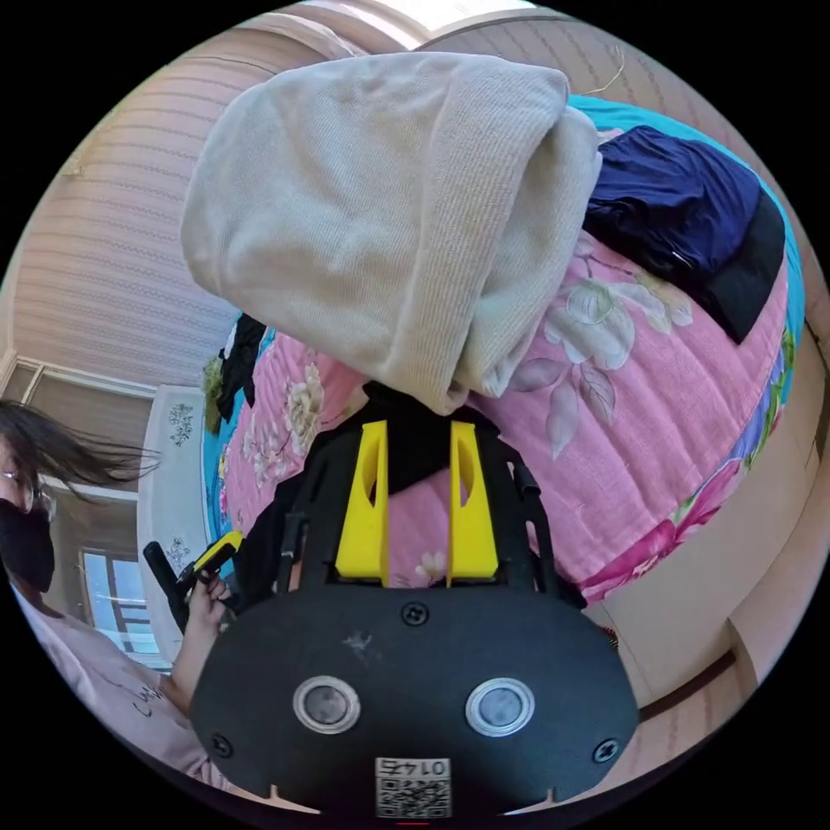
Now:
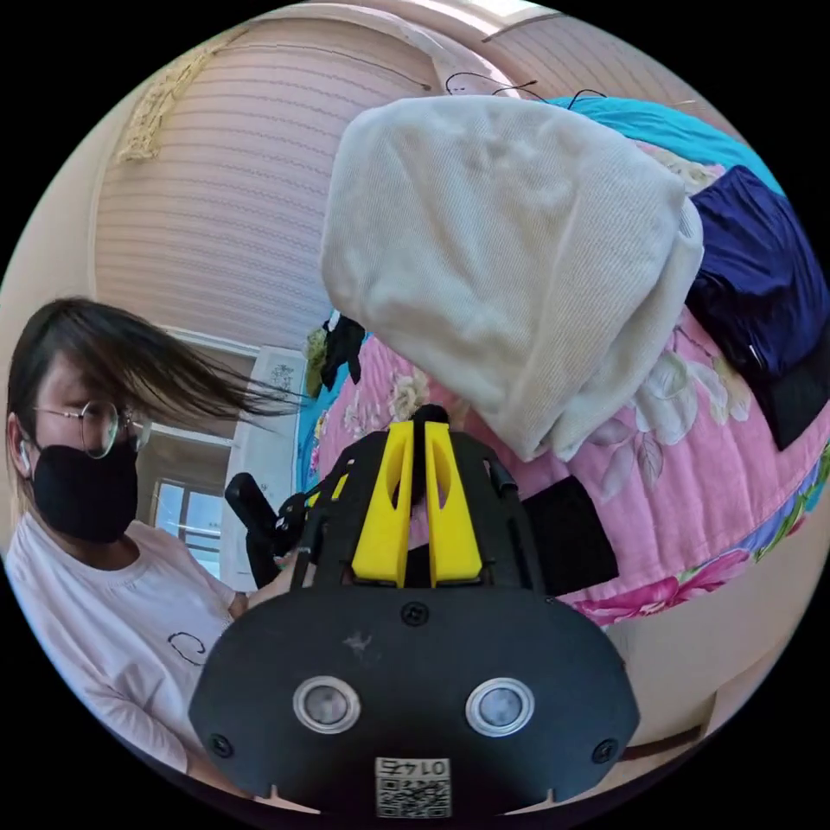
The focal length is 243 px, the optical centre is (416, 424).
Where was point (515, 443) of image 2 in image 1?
[421, 390]
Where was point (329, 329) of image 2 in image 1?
[225, 357]
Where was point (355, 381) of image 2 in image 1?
[251, 404]
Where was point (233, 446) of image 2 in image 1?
[139, 500]
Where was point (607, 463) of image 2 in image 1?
[546, 409]
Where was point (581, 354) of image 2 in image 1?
[479, 214]
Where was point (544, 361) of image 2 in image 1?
[431, 243]
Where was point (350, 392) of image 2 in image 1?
[246, 417]
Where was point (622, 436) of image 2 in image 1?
[556, 374]
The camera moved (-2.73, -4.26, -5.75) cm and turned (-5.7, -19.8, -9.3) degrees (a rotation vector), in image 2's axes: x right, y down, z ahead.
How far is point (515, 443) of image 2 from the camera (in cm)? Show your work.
In image 1: (421, 390)
Lens distortion: small
Corrected for the turn = (421, 390) rotated by (5.7, 19.8, 9.3) degrees = (518, 370)
Disparity in y = 370 - 443 = -73 px
Pixels from centre = 370 - 424 = -54 px
Depth = (focal length * move down - pixels from centre * move ahead) / disparity = (243 * (-4.26) - (-54) * (-5.75)) / (-73) = (-1035.18 - 310.5) / (-73) = -1345.68 / (-73) = 18.4 cm
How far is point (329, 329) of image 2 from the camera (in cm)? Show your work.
In image 1: (225, 357)
Lens distortion: too large to triangulate
Depth by eye ~ 121.0 cm
